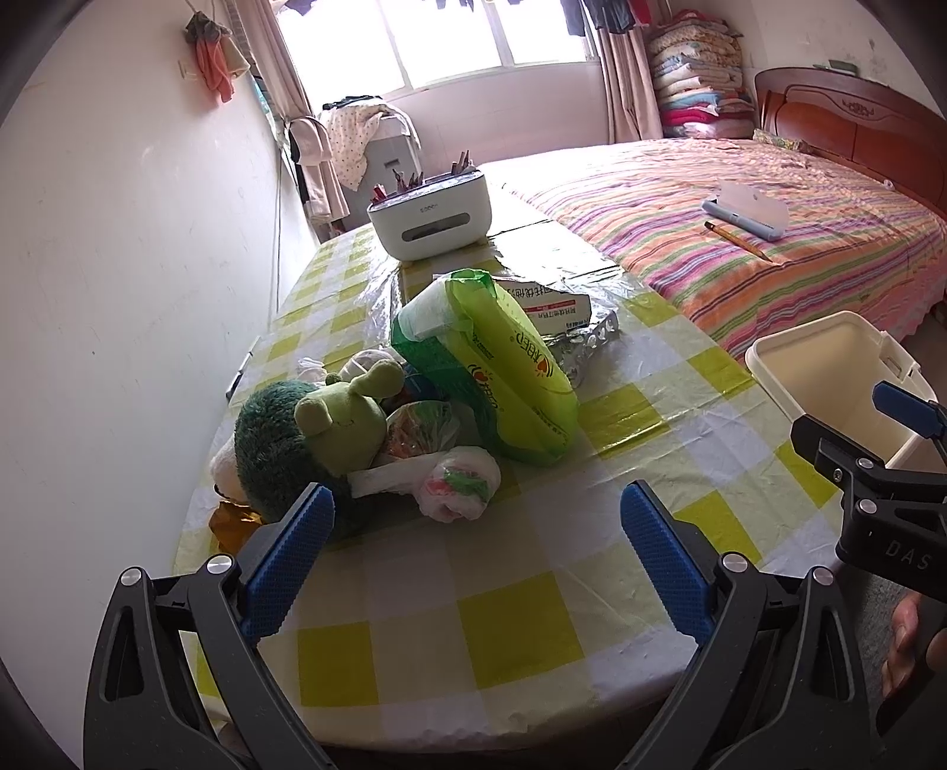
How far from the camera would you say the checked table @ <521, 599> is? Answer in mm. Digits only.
174
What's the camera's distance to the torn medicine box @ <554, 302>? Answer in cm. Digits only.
28.6
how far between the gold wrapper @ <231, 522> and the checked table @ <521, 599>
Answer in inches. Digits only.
8.1
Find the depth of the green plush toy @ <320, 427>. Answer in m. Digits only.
0.189
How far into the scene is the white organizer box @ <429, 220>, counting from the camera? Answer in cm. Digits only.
52.9
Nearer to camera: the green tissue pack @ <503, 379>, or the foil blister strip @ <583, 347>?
green tissue pack
